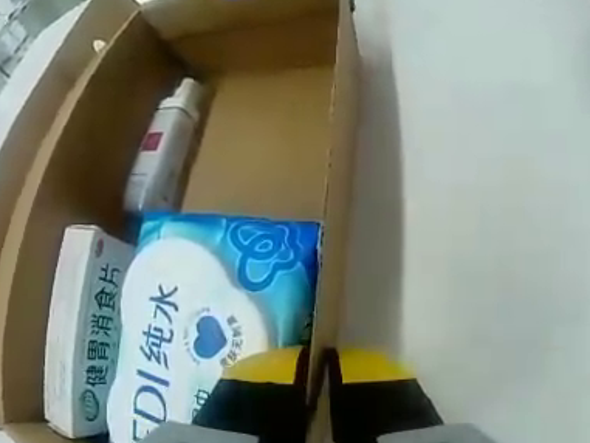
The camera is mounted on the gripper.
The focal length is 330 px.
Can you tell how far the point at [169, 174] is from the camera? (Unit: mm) 206 millimeters.
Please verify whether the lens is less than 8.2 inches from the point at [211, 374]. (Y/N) Y.
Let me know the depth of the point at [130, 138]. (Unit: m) 0.200 meters.
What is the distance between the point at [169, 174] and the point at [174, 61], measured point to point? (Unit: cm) 10.0 centimeters.
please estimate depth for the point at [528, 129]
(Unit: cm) 16.8 centimeters.
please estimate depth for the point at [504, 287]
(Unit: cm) 14.5 centimeters.
